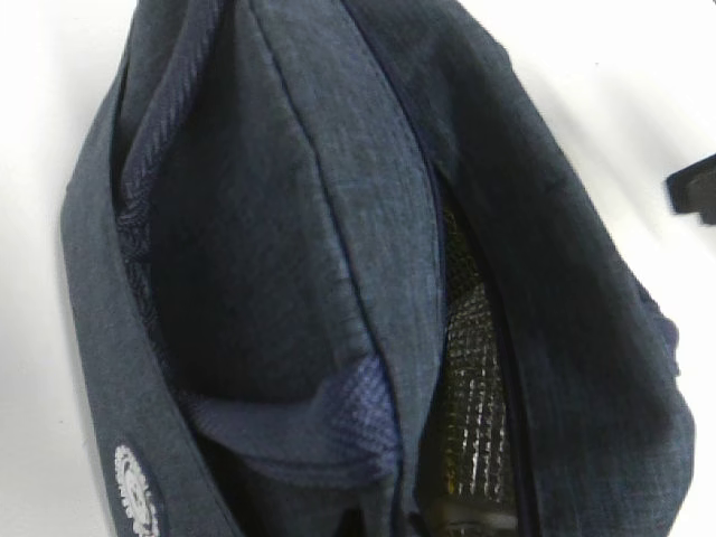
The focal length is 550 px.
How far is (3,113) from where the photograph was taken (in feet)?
1.00

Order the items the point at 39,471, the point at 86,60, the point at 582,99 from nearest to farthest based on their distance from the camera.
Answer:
the point at 39,471, the point at 86,60, the point at 582,99

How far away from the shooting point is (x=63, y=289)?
27.9 centimetres

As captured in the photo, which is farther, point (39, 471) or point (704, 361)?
point (704, 361)

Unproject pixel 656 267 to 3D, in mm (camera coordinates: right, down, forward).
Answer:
(231, 13, 430)

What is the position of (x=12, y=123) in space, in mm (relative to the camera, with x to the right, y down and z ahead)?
(-189, -70, 305)

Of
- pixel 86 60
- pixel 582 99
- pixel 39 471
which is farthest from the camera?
pixel 582 99

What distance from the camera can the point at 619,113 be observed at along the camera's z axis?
494mm

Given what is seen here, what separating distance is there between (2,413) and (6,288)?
6.0cm

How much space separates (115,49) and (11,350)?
0.19 meters

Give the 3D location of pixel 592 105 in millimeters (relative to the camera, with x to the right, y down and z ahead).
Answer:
(205, -127, 485)

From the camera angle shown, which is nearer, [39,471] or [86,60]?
[39,471]

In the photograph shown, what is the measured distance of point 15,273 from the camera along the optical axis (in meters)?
0.27

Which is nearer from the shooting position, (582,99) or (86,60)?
(86,60)

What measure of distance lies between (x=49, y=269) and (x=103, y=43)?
0.15 meters

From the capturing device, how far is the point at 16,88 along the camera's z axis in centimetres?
31.3

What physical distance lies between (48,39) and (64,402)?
21.6 cm

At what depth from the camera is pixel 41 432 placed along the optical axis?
0.25 m

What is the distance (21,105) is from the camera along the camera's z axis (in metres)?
0.31

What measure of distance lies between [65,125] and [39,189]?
1.69 inches

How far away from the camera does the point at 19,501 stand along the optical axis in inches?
9.36

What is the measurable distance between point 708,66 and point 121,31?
22.47 inches

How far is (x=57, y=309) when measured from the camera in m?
0.27
